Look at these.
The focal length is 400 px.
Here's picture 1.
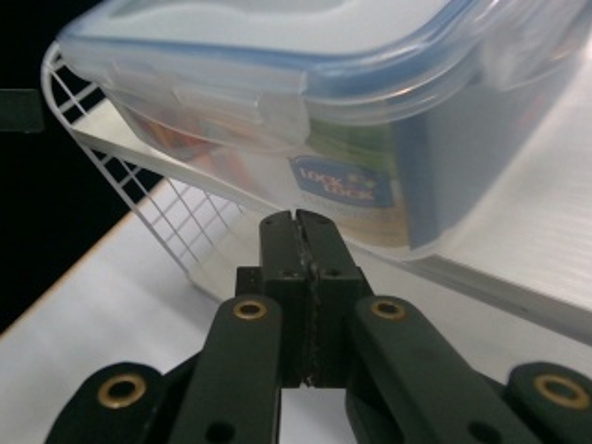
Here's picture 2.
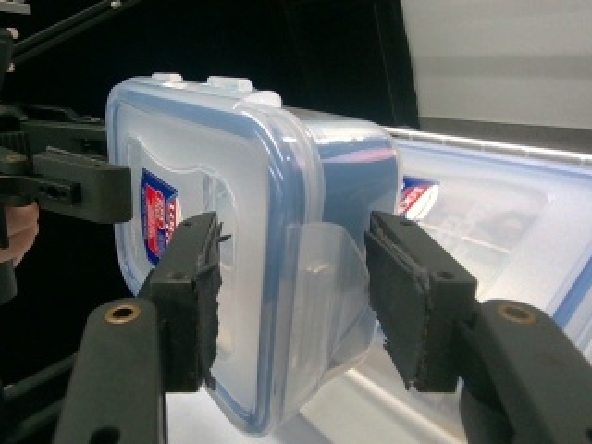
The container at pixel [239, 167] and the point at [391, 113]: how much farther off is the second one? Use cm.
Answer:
125.7 centimeters
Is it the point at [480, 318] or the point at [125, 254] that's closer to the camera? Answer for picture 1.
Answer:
the point at [480, 318]
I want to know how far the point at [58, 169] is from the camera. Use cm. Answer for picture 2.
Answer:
15.2 centimeters
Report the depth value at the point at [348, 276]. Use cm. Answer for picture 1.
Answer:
7.6 centimeters
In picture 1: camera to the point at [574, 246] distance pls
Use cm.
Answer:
11.1 centimeters
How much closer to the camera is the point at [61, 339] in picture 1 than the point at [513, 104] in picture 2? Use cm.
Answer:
113.4 centimeters
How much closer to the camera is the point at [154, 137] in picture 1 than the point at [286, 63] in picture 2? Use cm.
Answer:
121.6 centimeters
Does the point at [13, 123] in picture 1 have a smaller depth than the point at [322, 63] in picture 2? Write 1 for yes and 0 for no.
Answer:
1
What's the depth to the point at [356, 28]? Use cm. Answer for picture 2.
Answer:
122.9 centimeters
